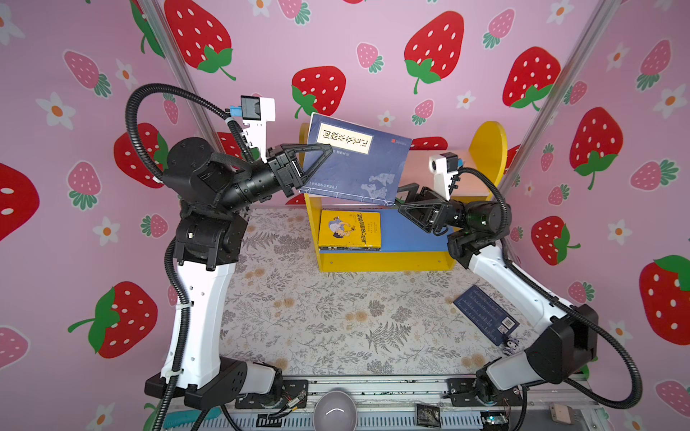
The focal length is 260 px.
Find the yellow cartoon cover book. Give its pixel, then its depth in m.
(339, 231), 0.908 m
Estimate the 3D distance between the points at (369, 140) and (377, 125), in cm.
58.1
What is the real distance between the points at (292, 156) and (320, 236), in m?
0.507
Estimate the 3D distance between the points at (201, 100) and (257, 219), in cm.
88.4
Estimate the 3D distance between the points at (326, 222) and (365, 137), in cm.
50.4
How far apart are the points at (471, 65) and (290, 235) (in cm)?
113.6
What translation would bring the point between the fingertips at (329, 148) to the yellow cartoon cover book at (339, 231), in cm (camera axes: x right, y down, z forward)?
-1.1, 13.7, 46.8
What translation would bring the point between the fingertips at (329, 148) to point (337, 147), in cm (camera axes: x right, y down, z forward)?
1.3, -0.2, 0.0
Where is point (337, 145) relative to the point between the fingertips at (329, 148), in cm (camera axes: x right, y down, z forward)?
1.4, -0.4, -0.4
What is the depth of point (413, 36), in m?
0.770
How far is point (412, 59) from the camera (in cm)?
81.6
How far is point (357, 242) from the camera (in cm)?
88.4
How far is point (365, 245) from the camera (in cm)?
87.6
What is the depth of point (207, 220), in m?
0.384
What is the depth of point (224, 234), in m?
0.376
